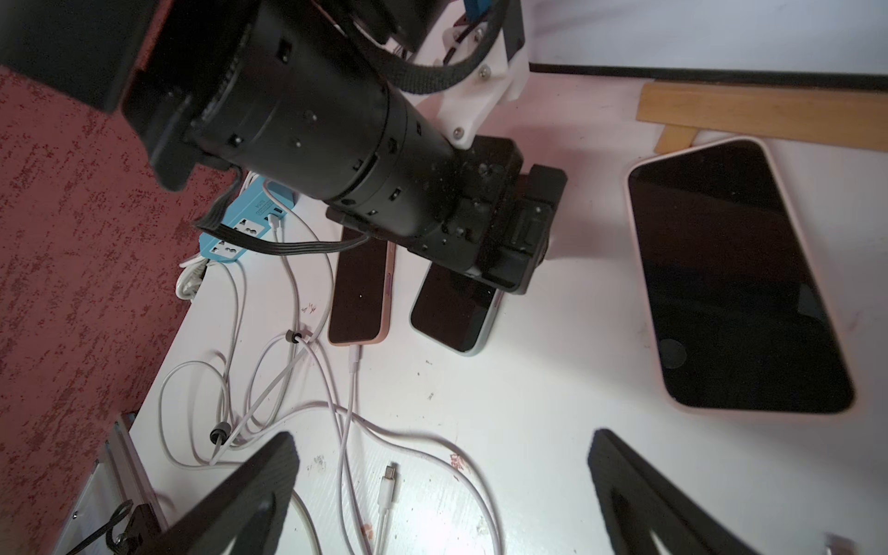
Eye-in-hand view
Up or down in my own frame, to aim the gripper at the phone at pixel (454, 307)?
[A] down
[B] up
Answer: [A] down
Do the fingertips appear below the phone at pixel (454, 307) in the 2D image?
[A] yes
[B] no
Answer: [A] yes
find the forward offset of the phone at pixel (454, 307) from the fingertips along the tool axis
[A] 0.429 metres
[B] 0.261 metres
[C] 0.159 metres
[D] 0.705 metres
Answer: [C] 0.159 metres
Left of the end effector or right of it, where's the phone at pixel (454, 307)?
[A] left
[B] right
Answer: [B] right
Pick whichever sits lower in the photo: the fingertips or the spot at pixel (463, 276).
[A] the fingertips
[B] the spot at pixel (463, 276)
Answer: [A] the fingertips
